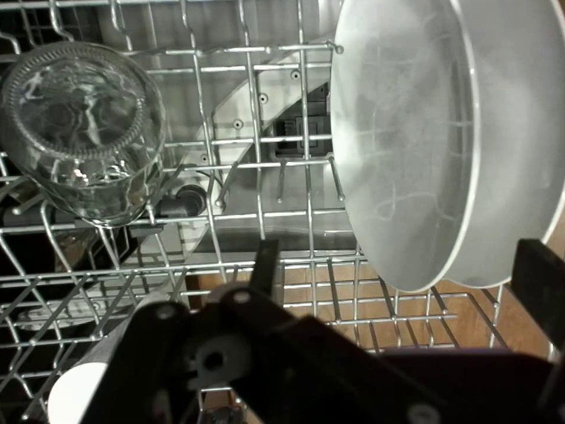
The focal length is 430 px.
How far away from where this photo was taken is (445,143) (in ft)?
0.627

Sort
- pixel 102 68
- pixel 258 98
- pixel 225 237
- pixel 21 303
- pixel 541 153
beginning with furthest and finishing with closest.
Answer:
pixel 225 237 > pixel 21 303 > pixel 258 98 > pixel 102 68 > pixel 541 153

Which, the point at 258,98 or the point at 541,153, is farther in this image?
the point at 258,98

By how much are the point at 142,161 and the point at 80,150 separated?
0.095 feet

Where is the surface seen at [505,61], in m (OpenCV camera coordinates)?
(0.100, -0.067, 0.185)

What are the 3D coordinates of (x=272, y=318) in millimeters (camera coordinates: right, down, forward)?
(-2, 26, 106)

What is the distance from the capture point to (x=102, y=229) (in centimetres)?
36.3

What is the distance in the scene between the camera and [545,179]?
182 millimetres

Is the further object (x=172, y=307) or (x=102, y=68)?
(x=102, y=68)

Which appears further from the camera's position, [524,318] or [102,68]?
[524,318]

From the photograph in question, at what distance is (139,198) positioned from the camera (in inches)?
11.03

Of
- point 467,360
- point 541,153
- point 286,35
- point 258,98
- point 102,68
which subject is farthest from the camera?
point 286,35

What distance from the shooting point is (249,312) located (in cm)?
11.0

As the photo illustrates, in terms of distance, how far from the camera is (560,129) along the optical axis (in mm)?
170

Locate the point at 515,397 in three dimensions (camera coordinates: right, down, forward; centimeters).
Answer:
(4.5, 3.6, 8.0)

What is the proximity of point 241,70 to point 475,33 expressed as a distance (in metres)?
0.200

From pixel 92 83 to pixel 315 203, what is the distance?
24.21 inches

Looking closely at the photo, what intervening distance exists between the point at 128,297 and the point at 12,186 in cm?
13.8

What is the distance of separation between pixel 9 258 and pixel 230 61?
245mm

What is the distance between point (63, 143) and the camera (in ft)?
0.684

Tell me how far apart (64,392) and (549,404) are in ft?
1.156

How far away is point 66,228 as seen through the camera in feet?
1.191

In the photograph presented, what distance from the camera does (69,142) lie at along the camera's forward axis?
209mm
